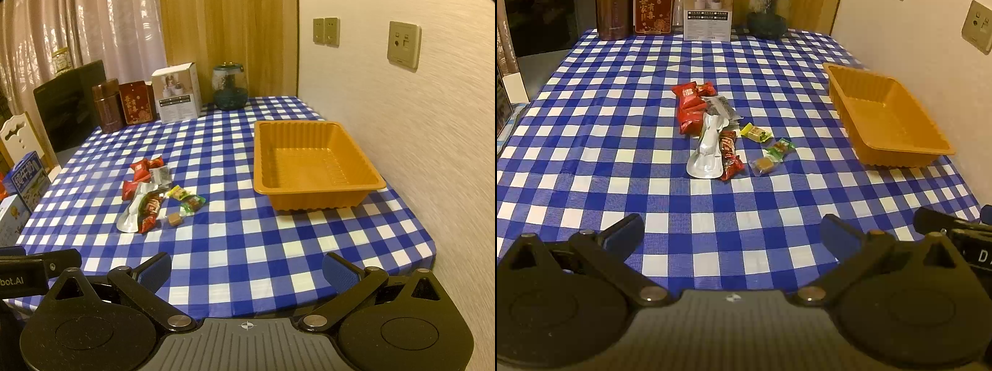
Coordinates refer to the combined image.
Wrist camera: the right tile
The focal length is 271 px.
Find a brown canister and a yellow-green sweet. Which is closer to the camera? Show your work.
Brown canister: at (614, 6), depth ≈ 62.4 cm
Yellow-green sweet: at (757, 132), depth ≈ 43.3 cm
Compare the depths: 43.3 < 62.4
Closer to the camera: yellow-green sweet
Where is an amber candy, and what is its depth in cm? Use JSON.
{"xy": [765, 165], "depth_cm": 38.0}
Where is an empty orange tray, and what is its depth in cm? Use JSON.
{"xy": [885, 117], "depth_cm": 54.1}
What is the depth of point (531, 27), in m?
0.737
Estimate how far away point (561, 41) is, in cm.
81.9
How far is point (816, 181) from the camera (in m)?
0.381
